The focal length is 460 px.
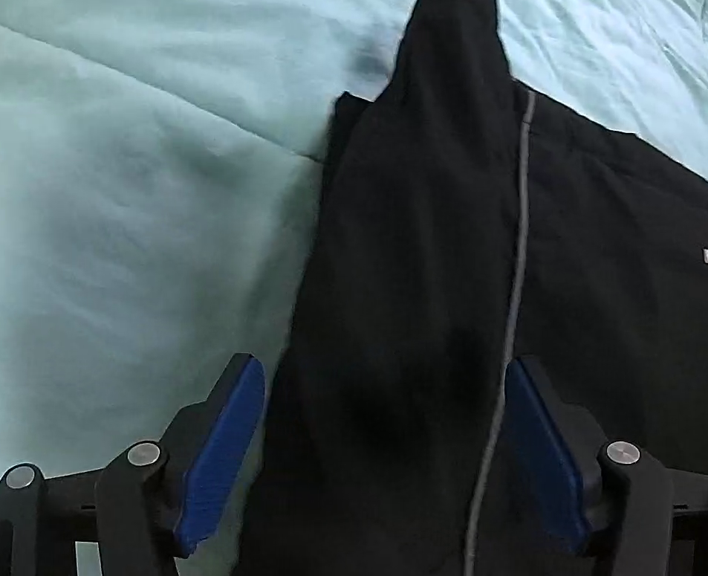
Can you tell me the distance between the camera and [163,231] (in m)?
0.157

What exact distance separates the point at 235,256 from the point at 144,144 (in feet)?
0.183

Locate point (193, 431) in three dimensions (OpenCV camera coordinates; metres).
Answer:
(-0.031, 0.028, 0.083)

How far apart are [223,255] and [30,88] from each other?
0.108 metres

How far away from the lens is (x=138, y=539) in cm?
5.4

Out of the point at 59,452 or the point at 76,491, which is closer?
the point at 76,491

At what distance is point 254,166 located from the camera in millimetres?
173

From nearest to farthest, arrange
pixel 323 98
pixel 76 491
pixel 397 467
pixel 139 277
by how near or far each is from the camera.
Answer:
pixel 76 491 < pixel 397 467 < pixel 139 277 < pixel 323 98

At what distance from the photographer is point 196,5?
164mm

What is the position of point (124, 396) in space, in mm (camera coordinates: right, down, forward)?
(-81, 39, 145)

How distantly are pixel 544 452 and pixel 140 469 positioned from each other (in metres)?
0.074

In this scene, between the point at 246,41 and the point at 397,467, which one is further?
the point at 246,41

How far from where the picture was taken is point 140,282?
152mm

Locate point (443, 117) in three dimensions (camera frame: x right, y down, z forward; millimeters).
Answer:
(31, -59, 150)

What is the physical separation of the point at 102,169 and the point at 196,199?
39mm

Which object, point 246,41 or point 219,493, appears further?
point 246,41

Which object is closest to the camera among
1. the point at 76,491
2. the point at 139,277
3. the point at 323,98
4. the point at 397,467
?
the point at 76,491

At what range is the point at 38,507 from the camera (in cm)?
5.9

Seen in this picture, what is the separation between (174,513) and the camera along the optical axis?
0.064 metres

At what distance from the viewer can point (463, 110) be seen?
150 millimetres

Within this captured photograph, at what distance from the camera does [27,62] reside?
13.5 centimetres

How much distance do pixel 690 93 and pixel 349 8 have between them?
1.235 ft

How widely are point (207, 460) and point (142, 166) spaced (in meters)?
0.121
